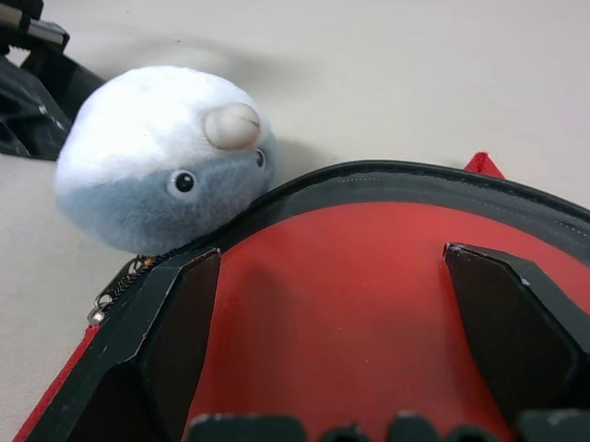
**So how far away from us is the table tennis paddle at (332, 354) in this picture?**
Approx. 9.4cm

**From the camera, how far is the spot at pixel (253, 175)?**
Approx. 13.6cm

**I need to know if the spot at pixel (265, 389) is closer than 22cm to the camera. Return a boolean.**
True

